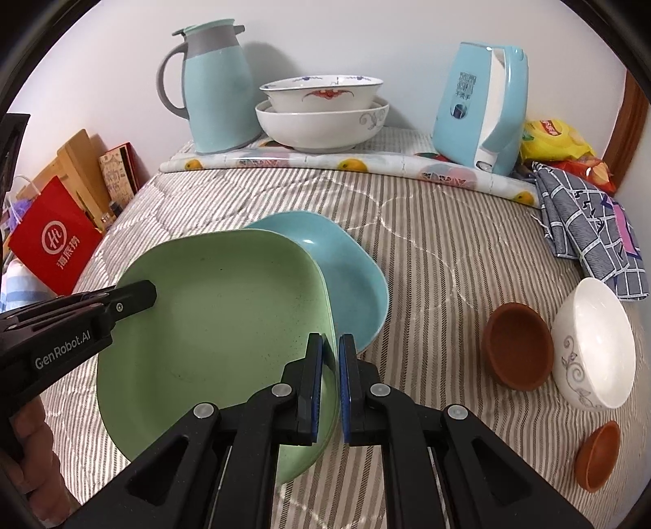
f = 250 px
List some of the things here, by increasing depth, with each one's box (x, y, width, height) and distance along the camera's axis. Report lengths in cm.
1. brown bowl: [481, 303, 73, 88], 15.6 cm
2. blue plate: [246, 211, 143, 140], 19.0 cm
3. white bowl: [260, 75, 123, 38], 23.6 cm
4. white bowl: [256, 98, 133, 55], 26.6 cm
5. rolled patterned tablecloth: [159, 138, 381, 70], 27.4 cm

